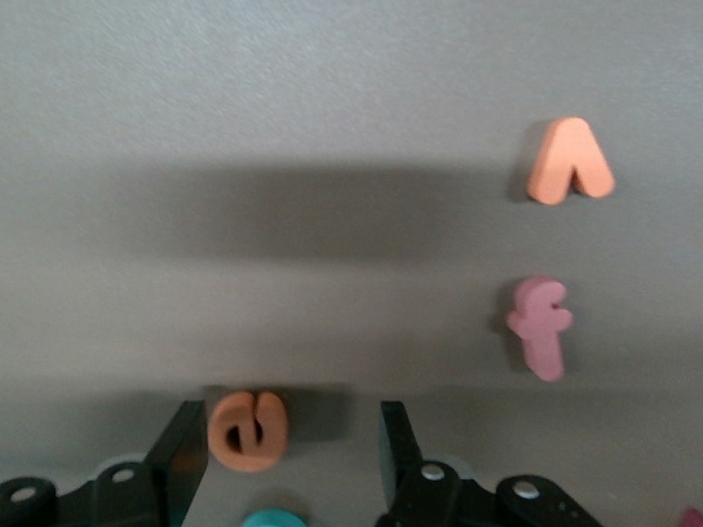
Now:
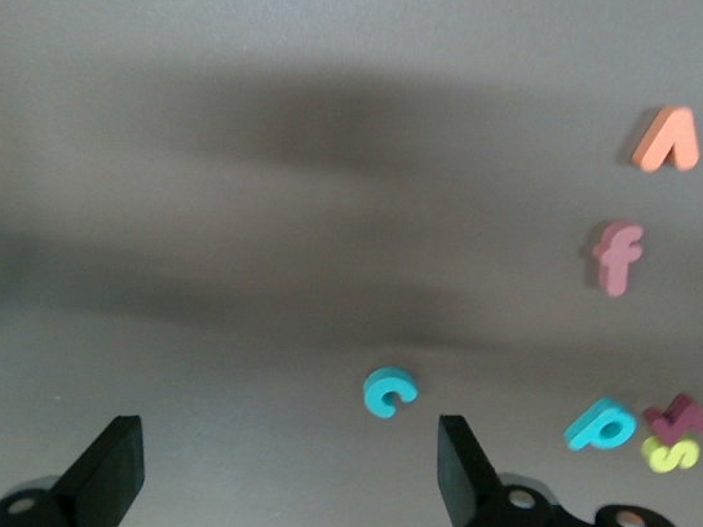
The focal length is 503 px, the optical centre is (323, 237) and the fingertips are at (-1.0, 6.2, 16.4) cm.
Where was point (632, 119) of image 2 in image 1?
[516, 143]
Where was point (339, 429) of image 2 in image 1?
out of view
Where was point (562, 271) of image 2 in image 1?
[476, 353]
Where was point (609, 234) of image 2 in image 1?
[522, 296]
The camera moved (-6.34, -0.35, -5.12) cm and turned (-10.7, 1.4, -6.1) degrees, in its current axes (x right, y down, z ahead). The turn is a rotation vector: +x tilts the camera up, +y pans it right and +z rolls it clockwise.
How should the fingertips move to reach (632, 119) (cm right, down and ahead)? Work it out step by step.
Same point in image 1: (516, 143)
Lens distortion: small
Corrected for the turn = (516, 143) rotated by (10.7, -1.4, 6.1) degrees = (526, 65)
Shift in x = 526 - 632 = -106 px
Pixels from centre = 526 - 323 = 203 px
Depth = (focal length * move right - pixels from centre * move ahead) / shift = (503 * (-6.34) - 203 * (-5.12)) / (-106) = (-3189.02 - (-1039.36)) / (-106) = -2149.66 / (-106) = 20.3 cm
Right of the camera = (x - centre x) * depth / focal length = (632 - 323) * 20.3 / 503 = 12.5 cm
Down from the camera = (y - centre y) * depth / focal length = (119 - 237) * 20.3 / 503 = -4.8 cm
Offset = (right, down, depth) - fingertips = (12.5, -4.8, 20.3) - (-1.0, 6.2, 16.4) = (13.5, -11.0, 3.9) cm
Would the fingertips close on that exact spot? no
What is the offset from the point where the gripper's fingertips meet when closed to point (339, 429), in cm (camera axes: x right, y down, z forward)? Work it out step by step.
Same point in image 1: out of view, so can't triangulate
Estimated depth: about 25.5 cm
Right of the camera = (x - centre x) * depth / focal length = (339 - 323) * 25.5 / 503 = 0.8 cm
Down from the camera = (y - centre y) * depth / focal length = (429 - 237) * 25.5 / 503 = 9.7 cm
Offset = (right, down, depth) - fingertips = (0.8, 9.7, 25.5) - (-1.0, 6.2, 16.4) = (1.8, 3.5, 9.1) cm
Would the fingertips close on that exact spot? no
